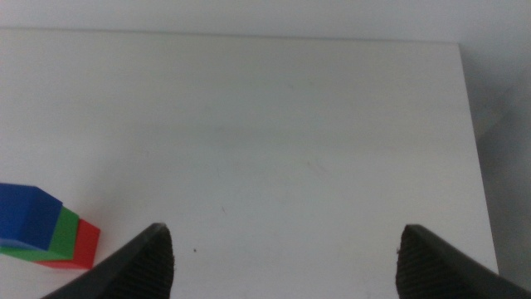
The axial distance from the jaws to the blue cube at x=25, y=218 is 19.5 centimetres.
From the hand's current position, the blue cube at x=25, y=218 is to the left.
